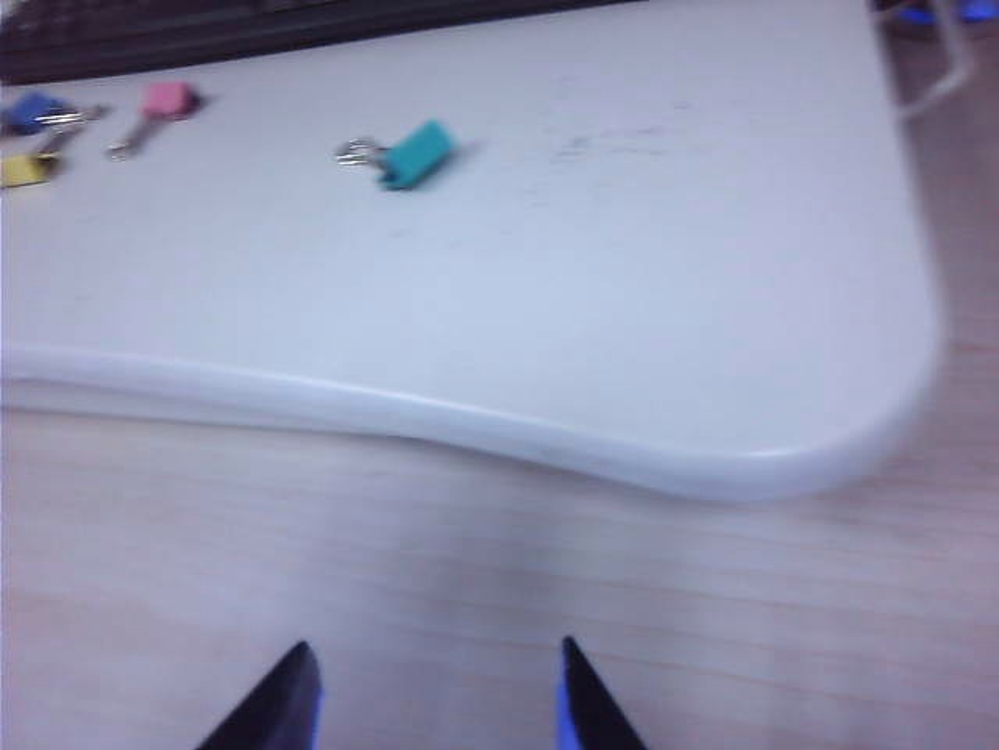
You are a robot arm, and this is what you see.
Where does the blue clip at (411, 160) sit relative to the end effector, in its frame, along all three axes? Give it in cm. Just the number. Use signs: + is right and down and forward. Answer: -2.8, -1.7, +18.0
